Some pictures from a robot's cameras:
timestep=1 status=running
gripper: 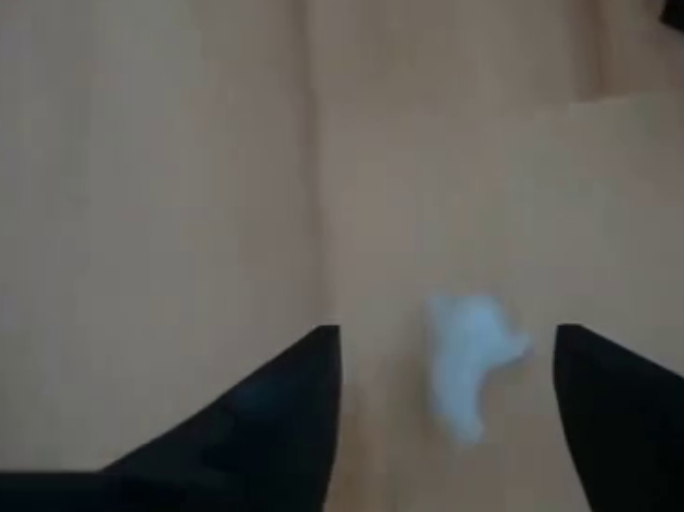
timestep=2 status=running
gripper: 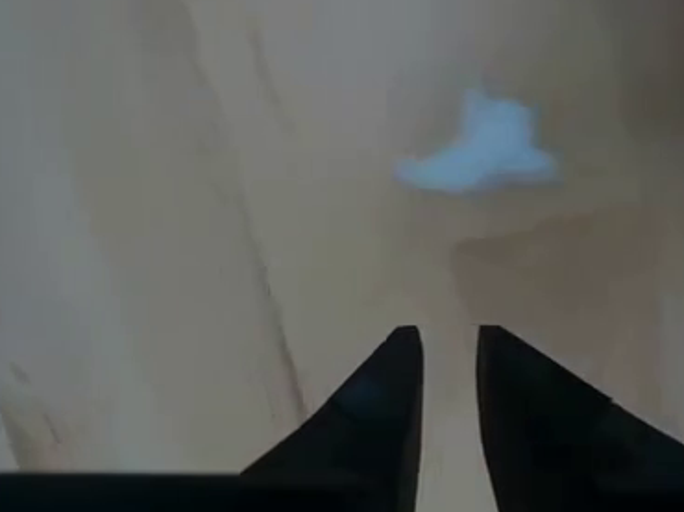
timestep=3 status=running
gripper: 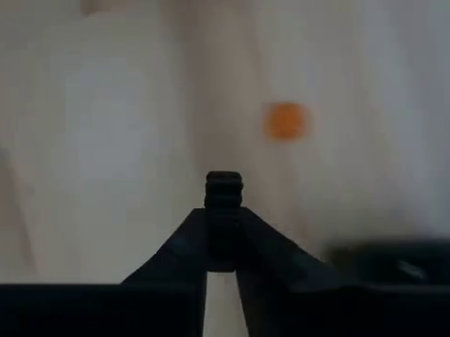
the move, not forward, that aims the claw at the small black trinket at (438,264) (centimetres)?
14.3 cm right / 6.7 cm down.
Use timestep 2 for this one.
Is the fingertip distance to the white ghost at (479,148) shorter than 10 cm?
Yep.
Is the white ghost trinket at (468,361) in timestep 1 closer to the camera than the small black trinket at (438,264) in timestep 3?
Yep.
